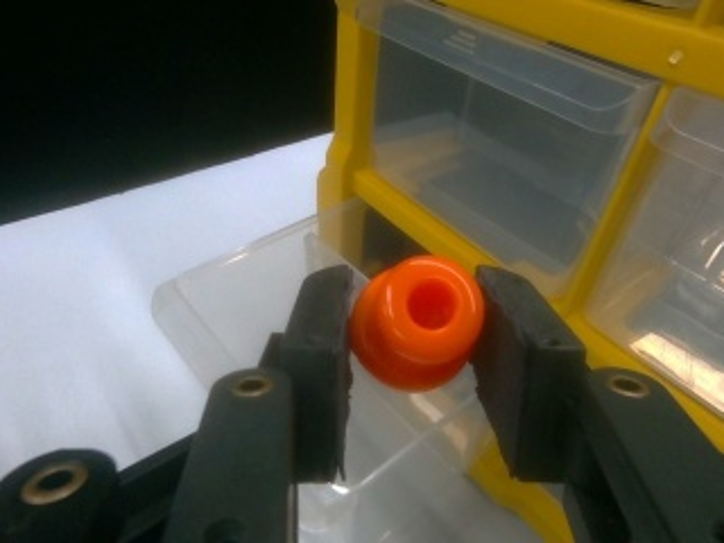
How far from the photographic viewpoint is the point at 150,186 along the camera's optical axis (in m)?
0.439

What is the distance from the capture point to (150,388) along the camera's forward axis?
0.284 metres

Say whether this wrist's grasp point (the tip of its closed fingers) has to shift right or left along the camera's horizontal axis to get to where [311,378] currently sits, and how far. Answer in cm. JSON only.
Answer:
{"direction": "left", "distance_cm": 1.8}

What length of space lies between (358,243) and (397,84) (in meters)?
0.084

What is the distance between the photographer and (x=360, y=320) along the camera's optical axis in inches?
3.52

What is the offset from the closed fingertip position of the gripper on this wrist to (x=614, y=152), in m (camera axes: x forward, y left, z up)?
(0.034, -0.066, 0.042)

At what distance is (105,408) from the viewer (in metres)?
0.273

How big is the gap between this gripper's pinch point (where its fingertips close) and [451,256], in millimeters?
101

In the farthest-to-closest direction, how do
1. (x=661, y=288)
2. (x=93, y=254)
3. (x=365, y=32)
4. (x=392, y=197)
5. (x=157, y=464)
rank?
(x=93, y=254) > (x=392, y=197) > (x=365, y=32) > (x=661, y=288) > (x=157, y=464)

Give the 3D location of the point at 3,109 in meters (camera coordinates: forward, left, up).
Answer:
(0.350, 0.255, 0.115)

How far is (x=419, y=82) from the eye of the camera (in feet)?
0.672

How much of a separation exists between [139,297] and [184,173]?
0.532 ft

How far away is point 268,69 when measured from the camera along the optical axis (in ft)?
1.469

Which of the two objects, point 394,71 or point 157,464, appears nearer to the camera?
point 157,464

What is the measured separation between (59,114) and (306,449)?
39.7 cm

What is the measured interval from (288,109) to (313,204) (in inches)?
4.60

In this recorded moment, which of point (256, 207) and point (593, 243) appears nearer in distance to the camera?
point (593, 243)

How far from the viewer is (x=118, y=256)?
367 millimetres

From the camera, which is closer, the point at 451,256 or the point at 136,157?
the point at 451,256

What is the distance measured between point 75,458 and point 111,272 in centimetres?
32.9

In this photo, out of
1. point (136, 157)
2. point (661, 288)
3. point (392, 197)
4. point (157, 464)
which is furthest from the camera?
point (136, 157)

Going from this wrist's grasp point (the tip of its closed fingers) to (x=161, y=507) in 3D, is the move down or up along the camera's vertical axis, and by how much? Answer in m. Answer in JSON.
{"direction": "down", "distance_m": 0.024}

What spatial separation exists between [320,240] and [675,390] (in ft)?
0.502

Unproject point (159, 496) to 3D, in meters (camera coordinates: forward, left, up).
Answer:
(0.064, 0.026, -0.029)

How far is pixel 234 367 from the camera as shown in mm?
171

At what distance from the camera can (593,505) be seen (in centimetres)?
6.5

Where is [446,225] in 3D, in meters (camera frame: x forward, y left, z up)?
(0.215, -0.037, 0.020)
